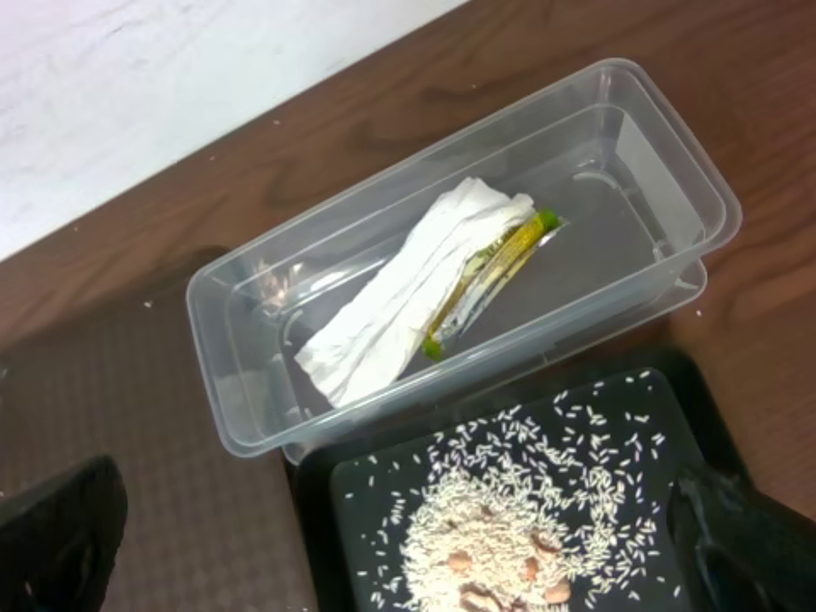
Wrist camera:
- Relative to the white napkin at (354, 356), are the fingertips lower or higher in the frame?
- The fingertips are lower in the frame.
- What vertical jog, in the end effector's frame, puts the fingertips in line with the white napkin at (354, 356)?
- It's 134 millimetres down in the gripper's frame.
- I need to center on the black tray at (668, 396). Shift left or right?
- Should be right.
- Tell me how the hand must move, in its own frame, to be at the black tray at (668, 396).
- Shift 180 millimetres right, 133 millimetres down and 230 millimetres forward.
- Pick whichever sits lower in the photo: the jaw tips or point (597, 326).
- In the photo, the jaw tips appear lower than point (597, 326).
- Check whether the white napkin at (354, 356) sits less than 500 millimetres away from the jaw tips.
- yep
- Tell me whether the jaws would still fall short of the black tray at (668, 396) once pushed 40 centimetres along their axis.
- nope
